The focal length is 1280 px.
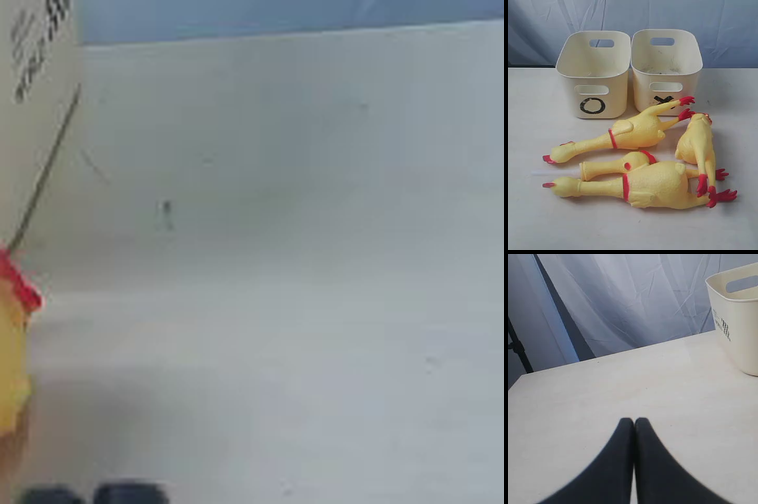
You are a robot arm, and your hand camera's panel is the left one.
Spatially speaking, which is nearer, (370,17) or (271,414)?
(271,414)

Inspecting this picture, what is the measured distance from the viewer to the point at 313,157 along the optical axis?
22.36 inches

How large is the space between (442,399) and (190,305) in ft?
0.338

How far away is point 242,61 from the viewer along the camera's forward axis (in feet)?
2.168

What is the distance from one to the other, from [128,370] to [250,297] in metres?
0.060

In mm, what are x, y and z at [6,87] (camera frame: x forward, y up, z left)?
(483, 64, 94)

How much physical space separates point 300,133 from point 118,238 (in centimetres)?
11.1

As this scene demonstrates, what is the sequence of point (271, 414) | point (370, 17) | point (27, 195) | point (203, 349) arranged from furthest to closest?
point (370, 17) → point (27, 195) → point (203, 349) → point (271, 414)

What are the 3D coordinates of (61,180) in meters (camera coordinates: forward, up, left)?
(0.569, 0.032, 0.085)

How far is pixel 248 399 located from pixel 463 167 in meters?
0.173

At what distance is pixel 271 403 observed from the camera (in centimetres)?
42.8

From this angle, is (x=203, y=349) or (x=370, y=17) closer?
(x=203, y=349)

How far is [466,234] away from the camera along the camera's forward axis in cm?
50.7

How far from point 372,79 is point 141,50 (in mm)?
131

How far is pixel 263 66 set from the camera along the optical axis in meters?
0.653

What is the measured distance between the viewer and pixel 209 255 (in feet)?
1.664

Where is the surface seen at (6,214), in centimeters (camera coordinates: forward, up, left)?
(50.3, 1.5, 9.8)

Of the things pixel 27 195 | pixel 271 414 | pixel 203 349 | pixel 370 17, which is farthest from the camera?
pixel 370 17

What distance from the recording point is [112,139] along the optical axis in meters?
0.599

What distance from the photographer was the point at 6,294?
401mm

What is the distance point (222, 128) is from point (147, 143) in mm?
36

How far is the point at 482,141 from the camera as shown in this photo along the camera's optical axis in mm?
570
